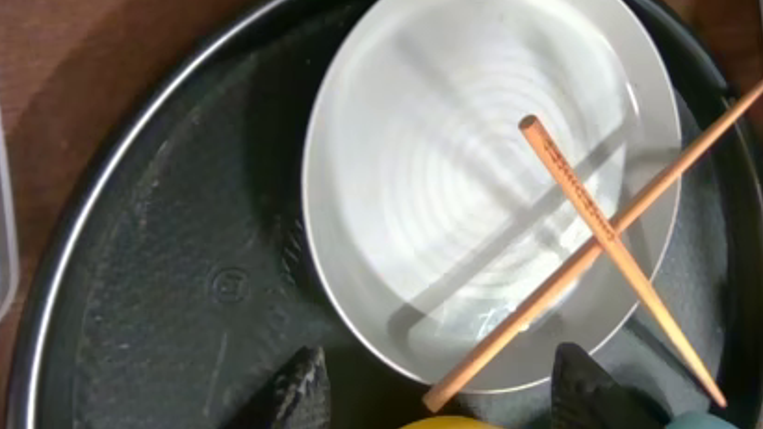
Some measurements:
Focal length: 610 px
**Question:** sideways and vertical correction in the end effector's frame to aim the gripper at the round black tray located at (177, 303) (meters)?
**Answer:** 0.096 m left, 0.069 m down

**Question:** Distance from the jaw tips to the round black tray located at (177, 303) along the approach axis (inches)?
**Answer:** 4.0 in

